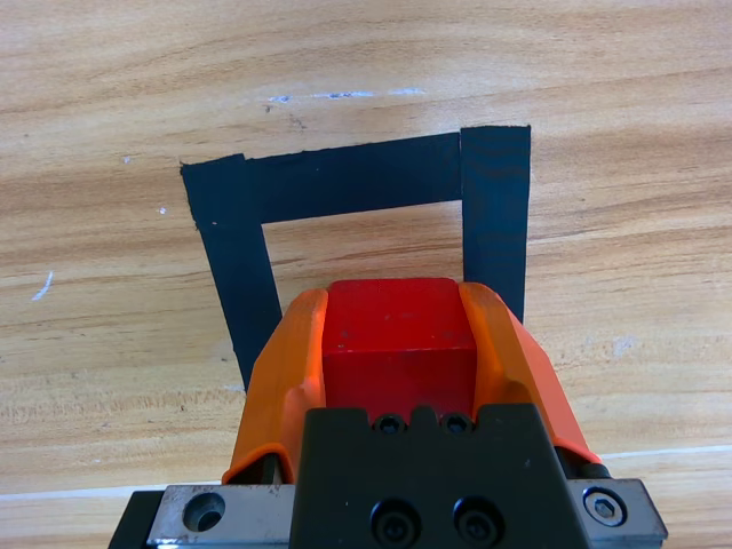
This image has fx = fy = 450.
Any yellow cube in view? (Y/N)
N
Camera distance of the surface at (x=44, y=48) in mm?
Looks like 121 mm.
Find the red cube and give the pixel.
(x=398, y=343)
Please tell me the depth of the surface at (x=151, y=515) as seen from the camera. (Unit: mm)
Estimated at 72 mm.
